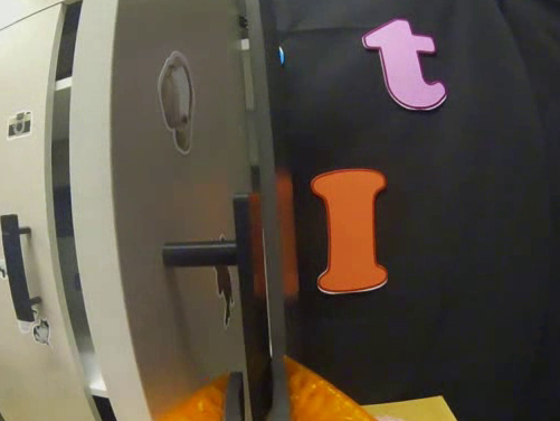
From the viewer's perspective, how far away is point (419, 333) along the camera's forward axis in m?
0.594

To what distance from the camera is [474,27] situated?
59.7 centimetres

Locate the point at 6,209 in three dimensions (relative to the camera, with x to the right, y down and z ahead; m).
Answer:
(-0.182, -0.002, 0.188)

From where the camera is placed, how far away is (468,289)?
1.957 ft

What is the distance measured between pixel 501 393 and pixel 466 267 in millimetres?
385

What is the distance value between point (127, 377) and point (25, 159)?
19.1 centimetres

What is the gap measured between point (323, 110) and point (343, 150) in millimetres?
86

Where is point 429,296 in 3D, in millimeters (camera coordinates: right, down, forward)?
(276, 173, 595)

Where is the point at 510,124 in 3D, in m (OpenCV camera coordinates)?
(0.470, -0.196, 0.597)

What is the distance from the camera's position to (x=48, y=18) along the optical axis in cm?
19.1

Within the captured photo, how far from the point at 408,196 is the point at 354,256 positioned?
0.498 ft

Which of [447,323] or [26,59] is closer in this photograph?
[26,59]

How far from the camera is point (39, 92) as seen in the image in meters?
0.192

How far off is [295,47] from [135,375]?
0.645 metres

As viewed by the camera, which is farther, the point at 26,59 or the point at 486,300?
the point at 486,300

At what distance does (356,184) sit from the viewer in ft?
1.922

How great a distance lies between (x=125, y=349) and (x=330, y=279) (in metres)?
0.524

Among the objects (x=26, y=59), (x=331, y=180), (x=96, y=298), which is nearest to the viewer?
(x=96, y=298)

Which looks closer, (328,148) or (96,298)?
(96,298)

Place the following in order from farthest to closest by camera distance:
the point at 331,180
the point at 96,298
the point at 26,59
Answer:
the point at 331,180 > the point at 26,59 > the point at 96,298

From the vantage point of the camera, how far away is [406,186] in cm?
59.4

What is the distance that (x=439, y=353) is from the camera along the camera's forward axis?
595mm

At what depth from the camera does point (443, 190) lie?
59.6cm
